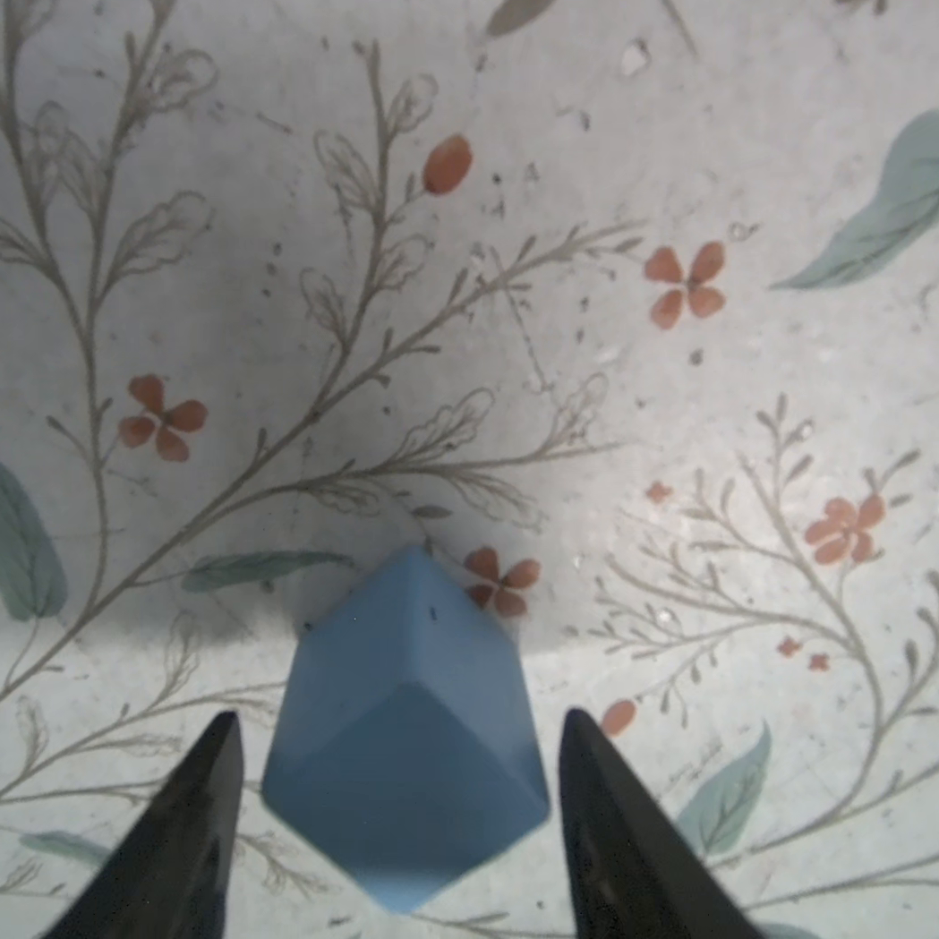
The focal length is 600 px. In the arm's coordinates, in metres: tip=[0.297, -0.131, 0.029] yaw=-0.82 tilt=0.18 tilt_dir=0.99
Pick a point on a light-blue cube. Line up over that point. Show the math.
Light-blue cube: at (407, 729)
Where the gripper would land: (393, 751)
Offset right in the picture ≈ 0.002 m
Offset up in the picture ≈ 0.016 m
Picture right, in the arm's axes = (cos(yaw), sin(yaw)) = (cos(-0.82), sin(-0.82)) = (0.682, -0.731)
Picture up, in the arm's axes = (-sin(yaw), cos(yaw)) = (0.731, 0.682)
Move = offset right × picture right + offset up × picture up = 0.002 × (0.682, -0.731) + 0.016 × (0.731, 0.682) = (0.013, 0.009) m
New position = tip + move = (0.297, -0.131) + (0.013, 0.009) = (0.310, -0.122) m
Distance to move = √(0.013² + 0.009²) = 0.016 m
Lined up before the move (within 0.02 m)? 0.016 < 0.02, so yes
